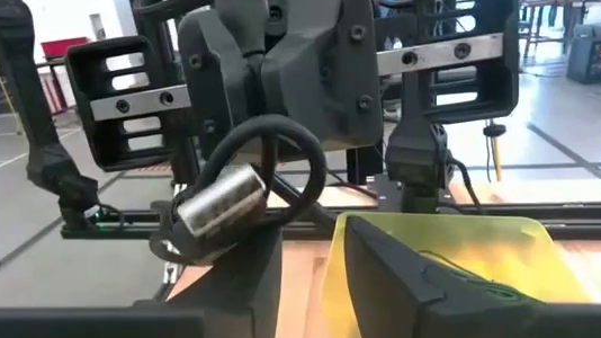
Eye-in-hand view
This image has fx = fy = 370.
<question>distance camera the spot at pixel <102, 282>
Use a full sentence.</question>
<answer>In camera coordinates, the spot at pixel <102, 282> has a depth of 187.2 centimetres.</answer>
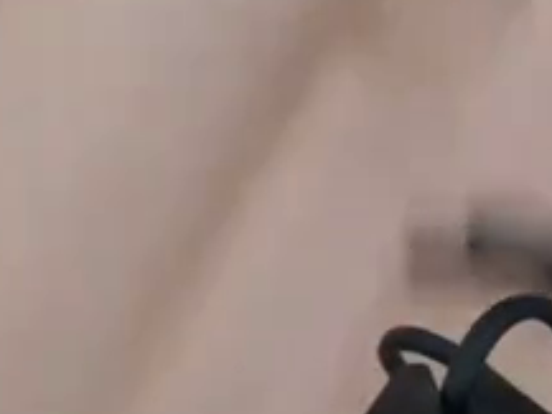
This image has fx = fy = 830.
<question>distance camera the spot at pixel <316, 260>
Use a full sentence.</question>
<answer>In camera coordinates, the spot at pixel <316, 260> has a depth of 22.3 centimetres.</answer>
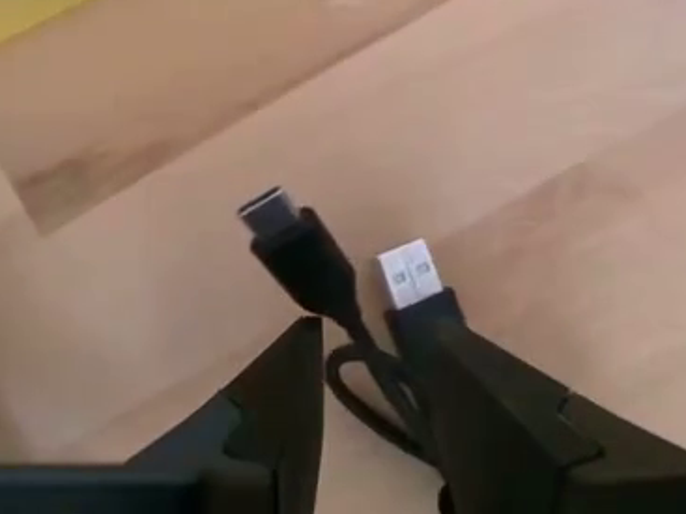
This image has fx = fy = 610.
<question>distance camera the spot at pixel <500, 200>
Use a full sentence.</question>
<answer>In camera coordinates, the spot at pixel <500, 200> has a depth of 13.8 centimetres.</answer>
